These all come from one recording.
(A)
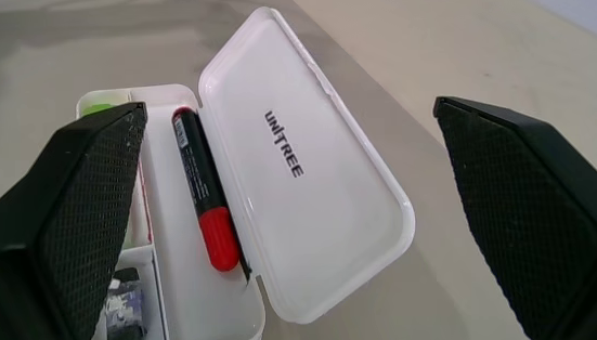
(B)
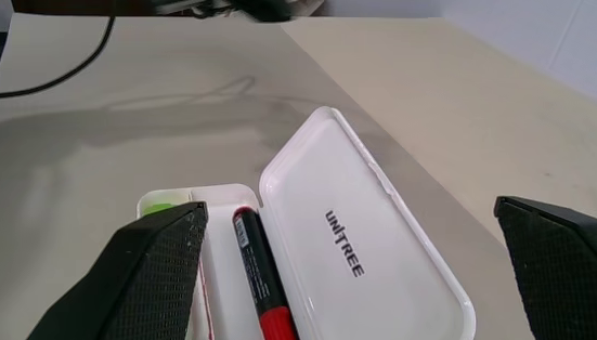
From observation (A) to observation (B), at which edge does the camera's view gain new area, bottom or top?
Top
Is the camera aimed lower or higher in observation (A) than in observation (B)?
Lower
